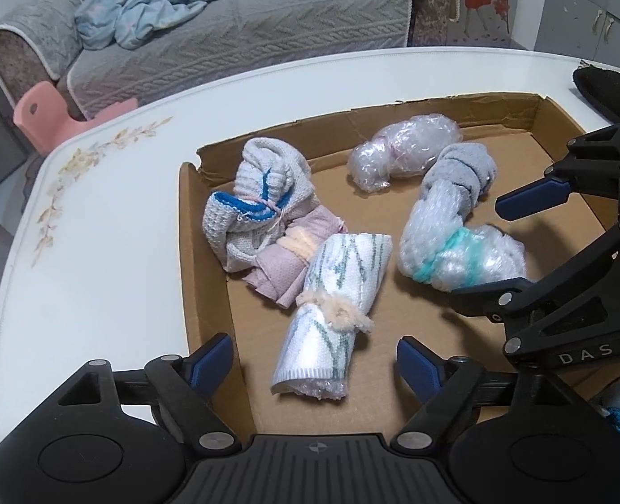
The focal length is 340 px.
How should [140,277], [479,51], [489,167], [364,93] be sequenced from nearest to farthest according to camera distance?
[489,167] < [140,277] < [364,93] < [479,51]

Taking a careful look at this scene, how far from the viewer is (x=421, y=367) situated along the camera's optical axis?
0.119m

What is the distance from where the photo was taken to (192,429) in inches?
2.48

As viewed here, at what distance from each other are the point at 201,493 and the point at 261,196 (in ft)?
0.576

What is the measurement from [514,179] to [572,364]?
0.203 m

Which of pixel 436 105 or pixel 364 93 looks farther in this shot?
pixel 364 93

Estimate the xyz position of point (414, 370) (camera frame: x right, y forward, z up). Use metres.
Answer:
(0.042, 0.125, -0.047)

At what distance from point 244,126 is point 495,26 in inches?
62.03

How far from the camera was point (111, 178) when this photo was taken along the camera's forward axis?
11.93 inches

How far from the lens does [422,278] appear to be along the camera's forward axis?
17.8cm

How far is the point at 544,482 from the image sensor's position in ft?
0.119

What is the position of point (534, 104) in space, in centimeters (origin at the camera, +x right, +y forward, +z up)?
(21.0, 24.4, 14.2)

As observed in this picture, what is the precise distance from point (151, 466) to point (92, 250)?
0.887 feet

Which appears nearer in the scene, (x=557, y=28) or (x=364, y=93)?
(x=364, y=93)

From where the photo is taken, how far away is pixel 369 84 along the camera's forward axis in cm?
33.5

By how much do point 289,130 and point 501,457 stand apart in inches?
9.09

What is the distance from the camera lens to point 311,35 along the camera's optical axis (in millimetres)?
901

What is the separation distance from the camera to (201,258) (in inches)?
7.26

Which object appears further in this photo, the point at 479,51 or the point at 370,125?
the point at 479,51

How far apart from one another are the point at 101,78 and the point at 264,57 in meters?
0.521

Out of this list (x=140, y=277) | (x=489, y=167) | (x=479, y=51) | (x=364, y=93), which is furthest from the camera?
(x=479, y=51)

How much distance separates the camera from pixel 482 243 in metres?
0.165

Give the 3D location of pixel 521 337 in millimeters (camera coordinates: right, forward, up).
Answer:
(77, 103, -30)
